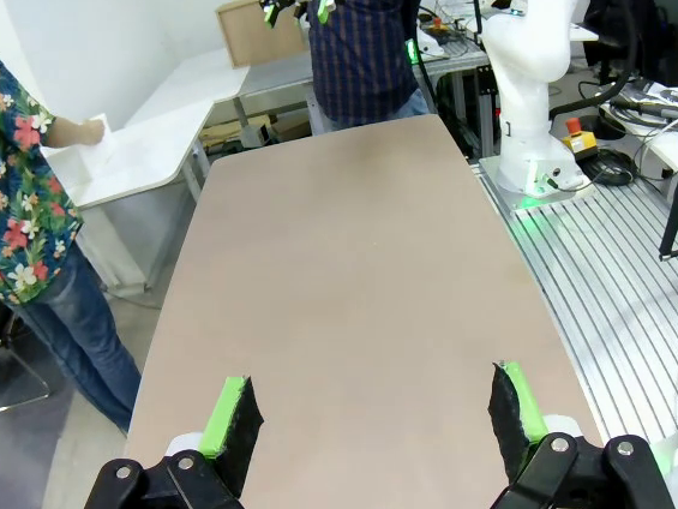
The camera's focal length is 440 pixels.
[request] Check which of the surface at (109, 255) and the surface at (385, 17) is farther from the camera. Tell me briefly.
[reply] The surface at (109, 255).
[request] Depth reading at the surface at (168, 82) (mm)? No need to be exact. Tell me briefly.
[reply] Close to 2699 millimetres.
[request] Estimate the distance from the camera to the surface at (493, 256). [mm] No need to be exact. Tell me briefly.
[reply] Looks like 653 millimetres.
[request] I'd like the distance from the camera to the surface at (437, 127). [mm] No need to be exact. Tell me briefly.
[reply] About 1009 millimetres.
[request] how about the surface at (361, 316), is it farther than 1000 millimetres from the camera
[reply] no
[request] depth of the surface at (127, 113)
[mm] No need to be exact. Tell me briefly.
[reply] Maybe 2316 millimetres.
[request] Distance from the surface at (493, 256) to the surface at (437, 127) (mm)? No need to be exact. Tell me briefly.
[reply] About 472 millimetres, straight-line.
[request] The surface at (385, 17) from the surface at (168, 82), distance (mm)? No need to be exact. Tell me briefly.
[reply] About 2198 millimetres.
